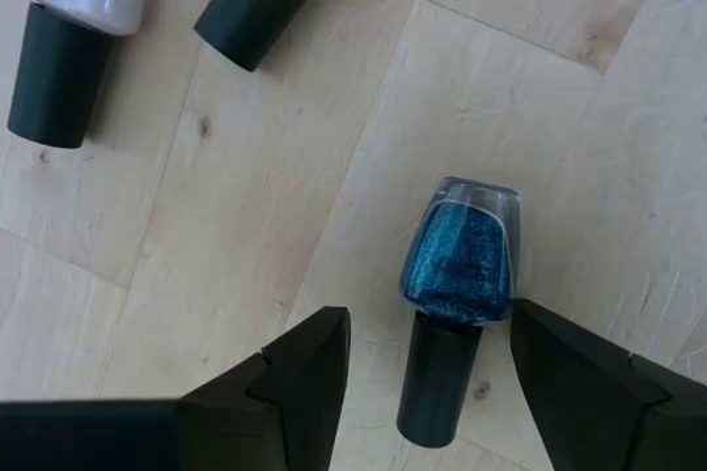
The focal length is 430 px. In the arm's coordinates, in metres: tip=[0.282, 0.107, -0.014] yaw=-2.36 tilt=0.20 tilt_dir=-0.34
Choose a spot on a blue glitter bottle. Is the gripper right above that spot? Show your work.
Blue glitter bottle: at (457, 267)
Going straight down, the gripper lands at: (430, 314)
Gap right in the image ≈ 0.006 m
Gap up in the image ≈ 0.017 m
Image right, in the arm's axes = (cos(yaw), sin(yaw)) = (cos(-2.36), sin(-2.36)) = (-0.710, -0.704)
Image up, in the arm's axes = (-sin(yaw), cos(yaw)) = (0.704, -0.710)
Move = gap right × image right + gap up × image up = 0.006 × (-0.710, -0.704) + 0.017 × (0.704, -0.710) = (0.008, -0.016) m
New position = tip + move = (0.282, 0.107) + (0.008, -0.016) = (0.290, 0.091) m
Distance to move = √(0.008² + (-0.016)²) = 0.018 m
Lined up (within 0.02 m)? 0.018 < 0.02, so yes
